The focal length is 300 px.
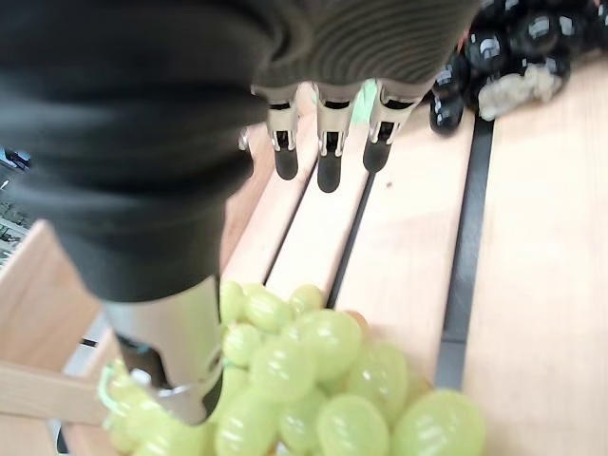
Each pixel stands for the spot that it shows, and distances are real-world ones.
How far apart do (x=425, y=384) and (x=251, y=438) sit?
0.07 meters

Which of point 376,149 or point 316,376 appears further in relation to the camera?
point 376,149

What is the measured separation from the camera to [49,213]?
0.05 meters

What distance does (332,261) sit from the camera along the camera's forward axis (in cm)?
21.3

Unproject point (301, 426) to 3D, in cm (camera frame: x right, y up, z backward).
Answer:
(0.4, -6.6, -10.9)

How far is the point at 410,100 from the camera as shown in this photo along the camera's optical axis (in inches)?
4.30

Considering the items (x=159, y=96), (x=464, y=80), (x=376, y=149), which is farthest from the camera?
(x=464, y=80)

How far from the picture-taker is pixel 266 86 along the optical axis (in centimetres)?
8.3

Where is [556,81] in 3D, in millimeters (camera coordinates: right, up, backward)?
(153, 93, -173)

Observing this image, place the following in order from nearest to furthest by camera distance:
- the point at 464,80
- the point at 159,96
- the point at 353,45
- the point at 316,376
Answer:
the point at 159,96, the point at 353,45, the point at 316,376, the point at 464,80

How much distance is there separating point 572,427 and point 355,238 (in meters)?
0.14

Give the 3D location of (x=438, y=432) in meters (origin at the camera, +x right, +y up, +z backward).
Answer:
(0.047, -0.060, -0.096)

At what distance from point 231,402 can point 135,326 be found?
0.07 metres

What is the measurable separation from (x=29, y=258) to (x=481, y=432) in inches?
9.87

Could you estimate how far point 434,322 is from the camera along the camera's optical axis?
15.4 cm

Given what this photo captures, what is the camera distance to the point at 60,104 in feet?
0.14

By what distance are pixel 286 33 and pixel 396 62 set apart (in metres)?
0.03

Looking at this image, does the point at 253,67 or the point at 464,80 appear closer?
the point at 253,67

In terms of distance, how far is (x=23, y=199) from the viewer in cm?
4.9

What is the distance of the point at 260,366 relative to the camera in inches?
4.22

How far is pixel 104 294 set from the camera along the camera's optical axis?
6.1 centimetres

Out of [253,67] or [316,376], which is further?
[316,376]

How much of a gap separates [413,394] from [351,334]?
35 mm
